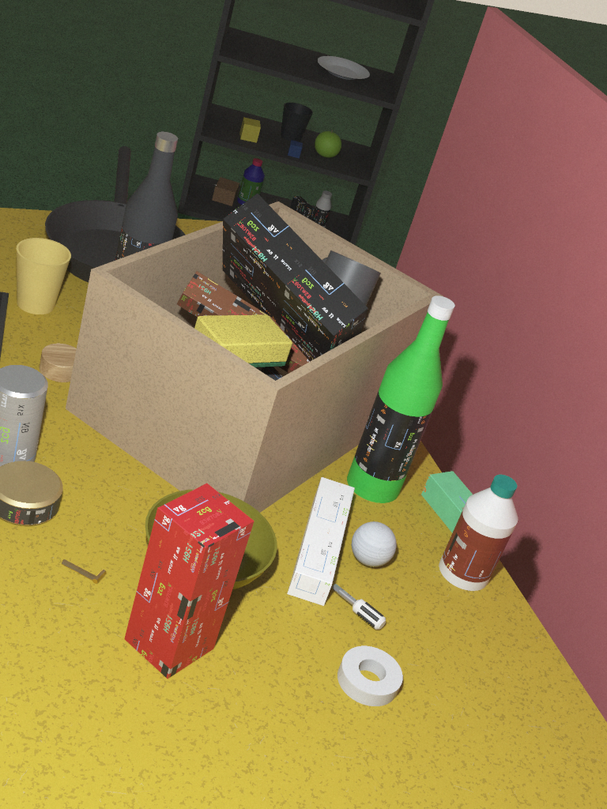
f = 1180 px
Less than 2 metres between the lens and the screwdriver near x=363, y=609? (Y/N)

Y

The box near x=187, y=578 — depth, in m?

About 1.19 metres

How far is the cup near x=39, y=273 away from the box near x=187, y=578, in m?

About 0.69 metres

If I'm looking through this camera, how far away is the spot at x=400, y=431, in m?

About 1.54 metres

Which sits further from the lens, the can near x=28, y=493 or the cup near x=39, y=273?

The cup

